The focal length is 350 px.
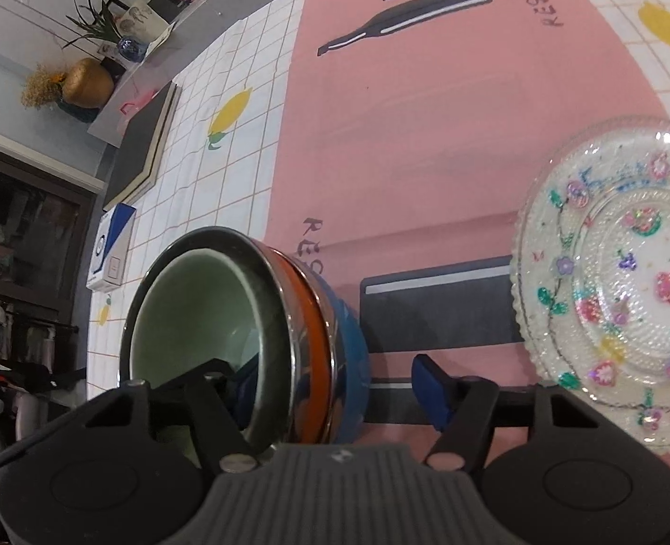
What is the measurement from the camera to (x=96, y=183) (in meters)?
2.01

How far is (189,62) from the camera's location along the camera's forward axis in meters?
1.44

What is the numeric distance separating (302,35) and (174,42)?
1481mm

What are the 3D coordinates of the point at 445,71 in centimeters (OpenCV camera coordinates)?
(7.8, -14.4, 21.5)

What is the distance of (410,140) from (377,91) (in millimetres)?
62

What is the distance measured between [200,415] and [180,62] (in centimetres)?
189.9

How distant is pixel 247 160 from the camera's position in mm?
314

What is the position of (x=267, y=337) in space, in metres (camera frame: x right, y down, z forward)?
(-0.022, 0.021, 0.111)

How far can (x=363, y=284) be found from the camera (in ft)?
0.68

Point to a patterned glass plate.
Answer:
(632, 284)

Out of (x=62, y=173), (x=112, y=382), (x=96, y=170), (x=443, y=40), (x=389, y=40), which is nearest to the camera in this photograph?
(x=443, y=40)

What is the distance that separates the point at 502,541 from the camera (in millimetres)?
34

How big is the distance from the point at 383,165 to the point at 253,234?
117 mm

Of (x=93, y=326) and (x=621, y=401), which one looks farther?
(x=93, y=326)

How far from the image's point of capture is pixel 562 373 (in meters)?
0.12

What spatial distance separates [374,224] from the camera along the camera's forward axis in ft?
0.71

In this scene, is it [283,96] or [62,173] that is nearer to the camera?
[283,96]

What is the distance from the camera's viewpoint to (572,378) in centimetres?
11.4
